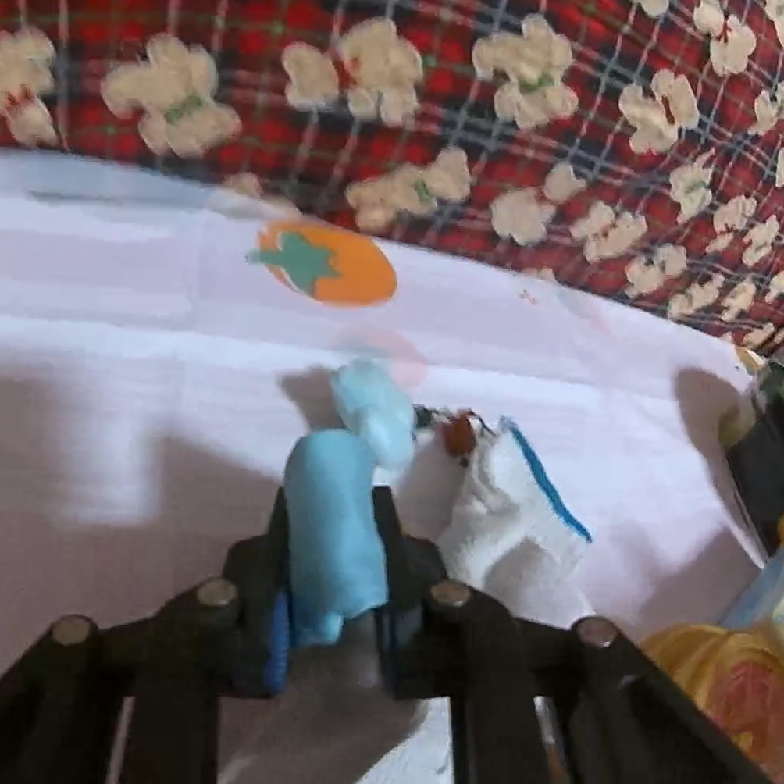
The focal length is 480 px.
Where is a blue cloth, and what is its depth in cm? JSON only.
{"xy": [328, 481], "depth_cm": 8.3}
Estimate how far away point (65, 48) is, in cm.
17.3
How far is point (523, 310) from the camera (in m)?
0.316
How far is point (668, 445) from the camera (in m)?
0.257
